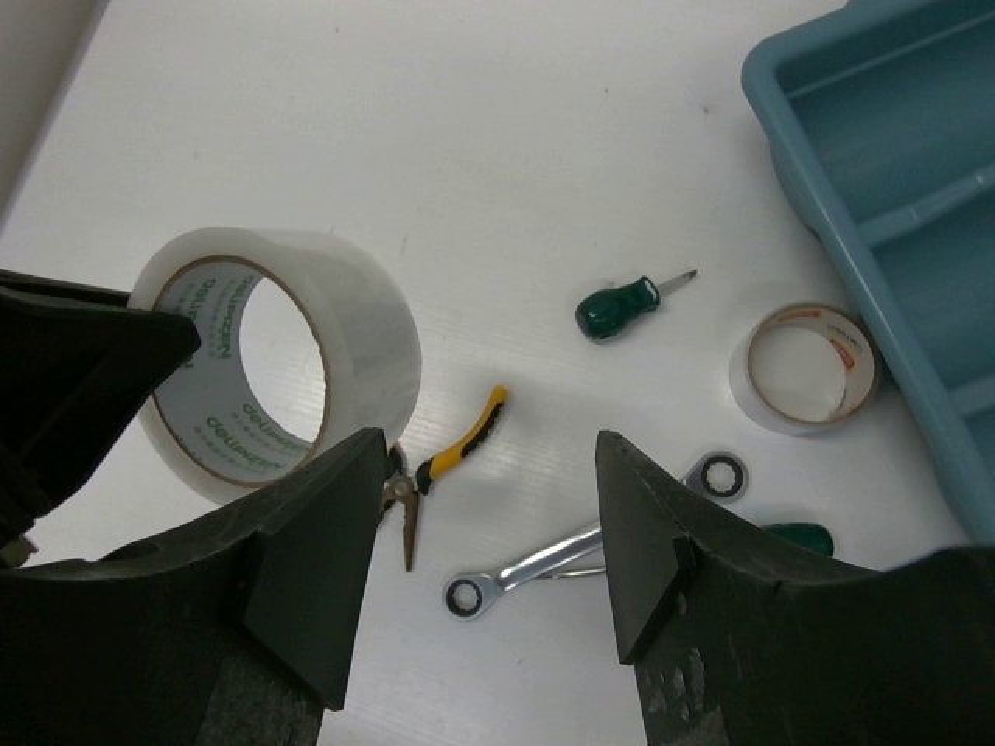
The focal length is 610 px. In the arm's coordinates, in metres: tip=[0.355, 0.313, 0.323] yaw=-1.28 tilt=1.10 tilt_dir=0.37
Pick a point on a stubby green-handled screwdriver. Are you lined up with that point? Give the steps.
Stubby green-handled screwdriver: at (607, 311)
Spot straight below the gripper: (571, 489)
Gap right in the picture ~ 0.029 m
Gap up in the picture ~ 0.123 m
Picture right, in the arm's axes = (cos(yaw), sin(yaw)) = (cos(-1.28), sin(-1.28)) = (0.287, -0.958)
Picture up, in the arm's axes = (-sin(yaw), cos(yaw)) = (0.958, 0.287)
Move = gap right * picture right + gap up * picture up = 0.029 * (0.287, -0.958) + 0.123 * (0.958, 0.287) = (0.126, 0.008) m
New position = tip + move = (0.355, 0.313) + (0.126, 0.008) = (0.481, 0.321) m
Length of the move = sqrt(0.126**2 + 0.008**2) = 0.126 m
Lined up (within 0.02 m)? 0.126 >= 0.02, so no
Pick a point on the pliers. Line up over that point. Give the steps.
Pliers: at (401, 488)
Spot straight below the gripper: (571, 489)
Gap right in the picture ~ -0.124 m
Gap up in the picture ~ 0.001 m
Picture right, in the arm's axes = (cos(yaw), sin(yaw)) = (cos(-1.28), sin(-1.28)) = (0.287, -0.958)
Picture up, in the arm's axes = (-sin(yaw), cos(yaw)) = (0.958, 0.287)
Move = gap right * picture right + gap up * picture up = -0.124 * (0.287, -0.958) + 0.001 * (0.958, 0.287) = (-0.035, 0.119) m
New position = tip + move = (0.355, 0.313) + (-0.035, 0.119) = (0.320, 0.432) m
Length of the move = sqrt((-0.035)**2 + 0.119**2) = 0.124 m
Lined up before the move (within 0.02 m)? 0.124 >= 0.02, so no
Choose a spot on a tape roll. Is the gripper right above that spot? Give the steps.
Tape roll: at (205, 420)
Spot straight below the gripper: (571, 489)
Gap right in the picture ~ -0.125 m
Gap up in the picture ~ 0.019 m
Picture right, in the arm's axes = (cos(yaw), sin(yaw)) = (cos(-1.28), sin(-1.28)) = (0.287, -0.958)
Picture up, in the arm's axes = (-sin(yaw), cos(yaw)) = (0.958, 0.287)
Move = gap right * picture right + gap up * picture up = -0.125 * (0.287, -0.958) + 0.019 * (0.958, 0.287) = (-0.018, 0.125) m
New position = tip + move = (0.355, 0.313) + (-0.018, 0.125) = (0.337, 0.438) m
Length of the move = sqrt((-0.018)**2 + 0.125**2) = 0.126 m
Lined up (within 0.02 m)? 0.126 >= 0.02, so no
